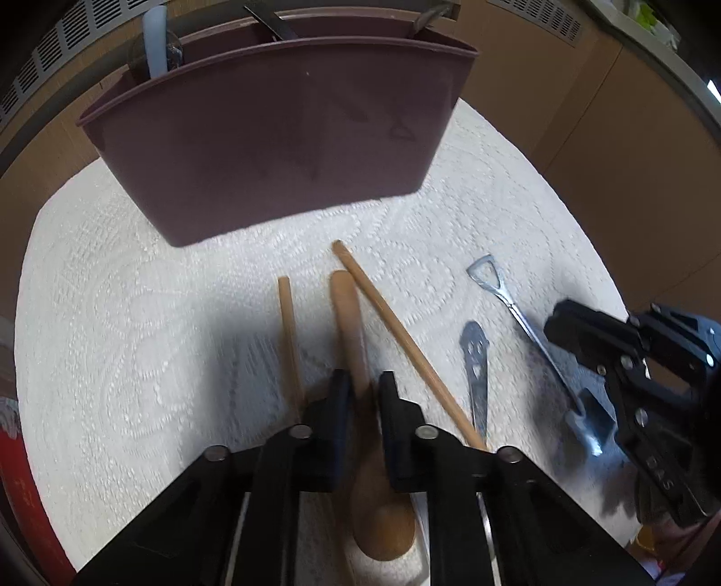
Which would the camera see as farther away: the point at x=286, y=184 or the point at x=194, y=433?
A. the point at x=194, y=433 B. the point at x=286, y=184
B
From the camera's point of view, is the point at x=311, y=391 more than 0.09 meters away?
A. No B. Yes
B
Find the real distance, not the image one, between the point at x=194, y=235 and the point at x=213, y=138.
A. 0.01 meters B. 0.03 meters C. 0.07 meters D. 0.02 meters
C
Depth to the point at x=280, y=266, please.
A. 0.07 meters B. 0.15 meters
B
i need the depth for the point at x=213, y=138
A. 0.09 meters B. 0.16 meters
A
